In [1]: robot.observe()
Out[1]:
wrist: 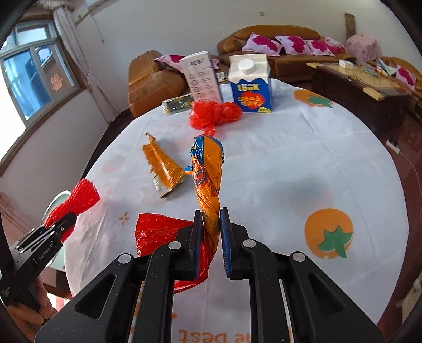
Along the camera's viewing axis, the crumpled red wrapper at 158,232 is 111 mm out.
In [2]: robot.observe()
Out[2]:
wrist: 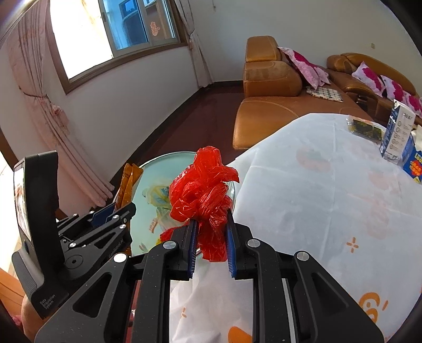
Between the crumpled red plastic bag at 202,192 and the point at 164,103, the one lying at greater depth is the point at 164,103.
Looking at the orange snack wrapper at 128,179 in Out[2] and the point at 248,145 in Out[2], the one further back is the point at 248,145 in Out[2].
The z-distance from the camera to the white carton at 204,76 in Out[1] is 260 mm.
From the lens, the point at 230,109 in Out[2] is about 1824 mm away.
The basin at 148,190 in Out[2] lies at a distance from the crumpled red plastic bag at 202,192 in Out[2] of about 253 mm.
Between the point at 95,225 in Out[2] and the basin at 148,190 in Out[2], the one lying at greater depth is the basin at 148,190 in Out[2].
